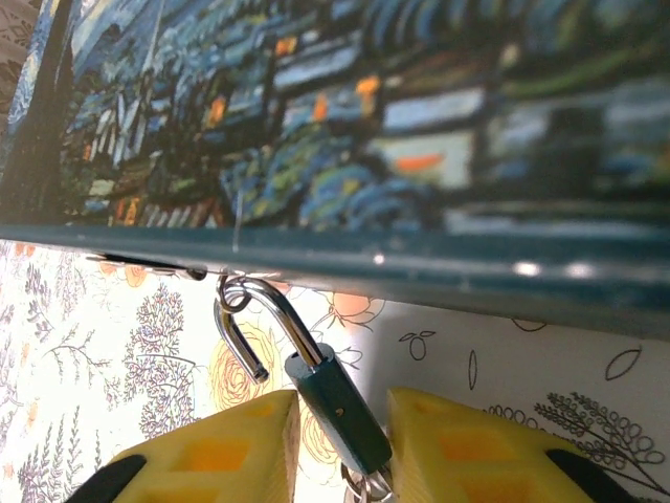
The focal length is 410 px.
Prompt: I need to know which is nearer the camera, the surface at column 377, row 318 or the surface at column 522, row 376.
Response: The surface at column 522, row 376

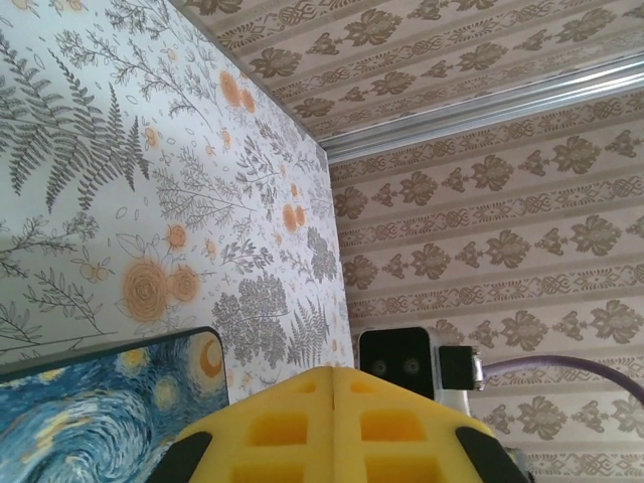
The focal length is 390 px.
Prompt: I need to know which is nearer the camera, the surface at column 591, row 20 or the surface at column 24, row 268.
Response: The surface at column 24, row 268

